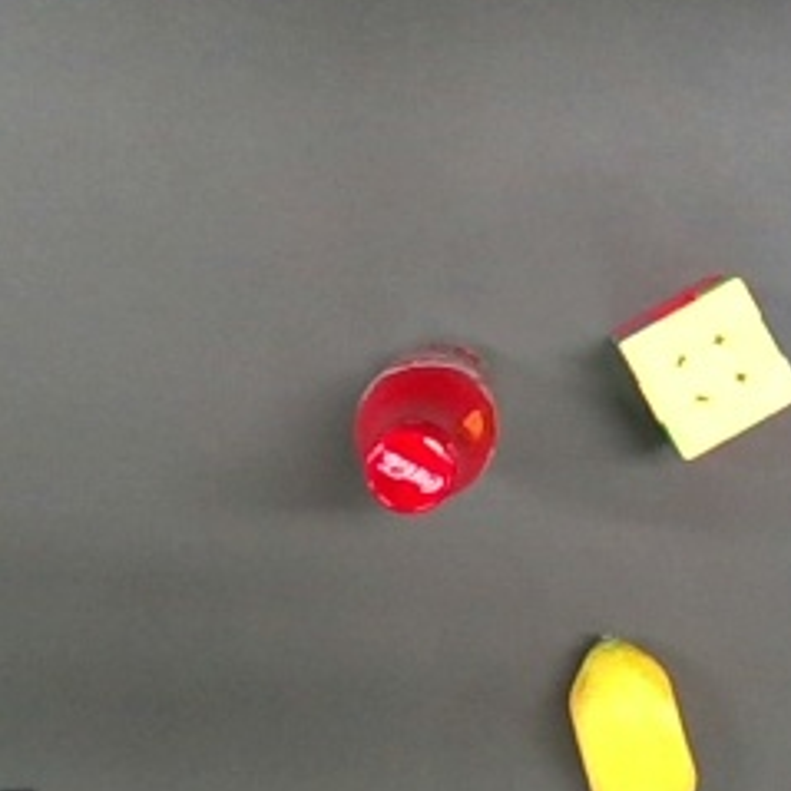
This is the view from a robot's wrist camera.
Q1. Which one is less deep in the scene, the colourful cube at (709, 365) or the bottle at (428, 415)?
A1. Should be the bottle.

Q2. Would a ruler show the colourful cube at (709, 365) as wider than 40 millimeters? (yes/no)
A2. Yes

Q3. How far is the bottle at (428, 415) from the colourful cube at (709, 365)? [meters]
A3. ~0.147 meters

